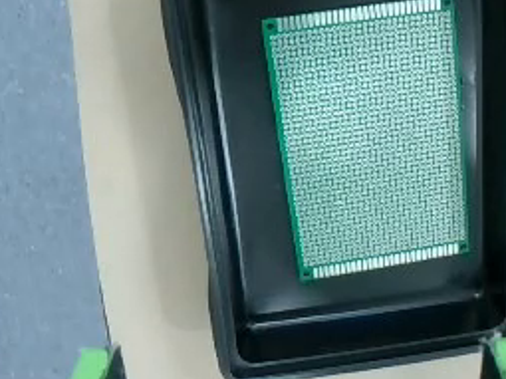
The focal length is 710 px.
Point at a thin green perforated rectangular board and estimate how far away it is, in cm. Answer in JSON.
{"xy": [364, 76], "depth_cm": 29.1}
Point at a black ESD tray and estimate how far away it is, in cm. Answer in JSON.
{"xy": [278, 328], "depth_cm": 31.9}
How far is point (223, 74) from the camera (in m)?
0.285
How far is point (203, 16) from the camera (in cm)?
26.9
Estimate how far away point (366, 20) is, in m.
0.284
